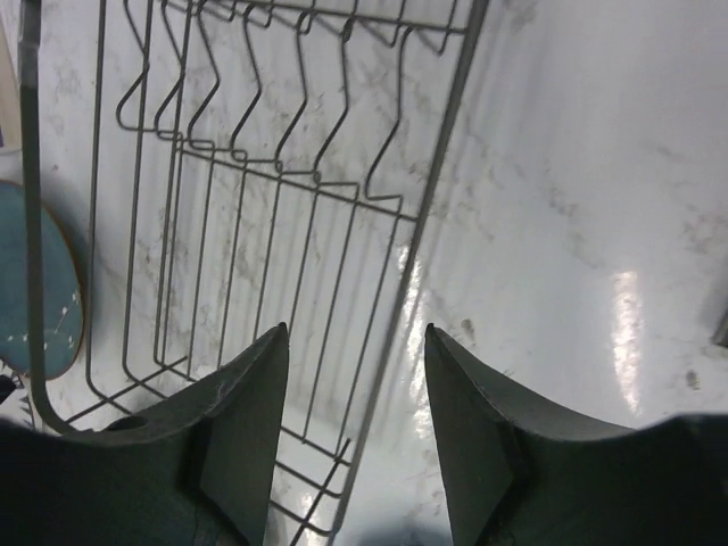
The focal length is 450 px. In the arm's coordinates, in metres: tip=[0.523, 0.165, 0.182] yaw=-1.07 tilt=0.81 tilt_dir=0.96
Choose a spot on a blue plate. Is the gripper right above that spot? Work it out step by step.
Blue plate: at (61, 290)
Spot straight below the gripper: (461, 270)
Offset right in the picture ≈ -0.412 m
Offset up in the picture ≈ -0.042 m
Picture right, in the arm's axes = (cos(yaw), sin(yaw)) = (cos(-1.07), sin(-1.07)) = (0.480, -0.877)
Picture up, in the arm's axes = (-sin(yaw), cos(yaw)) = (0.877, 0.480)
Move = offset right × picture right + offset up × picture up = -0.412 × (0.480, -0.877) + (-0.042) × (0.877, 0.480) = (-0.235, 0.341) m
Goal = tip + move = (0.523, 0.165) + (-0.235, 0.341) = (0.288, 0.506) m
Length of the move = √((-0.235)² + 0.341²) = 0.414 m
Lined up (within 0.02 m)? 0.414 ≥ 0.02, so no
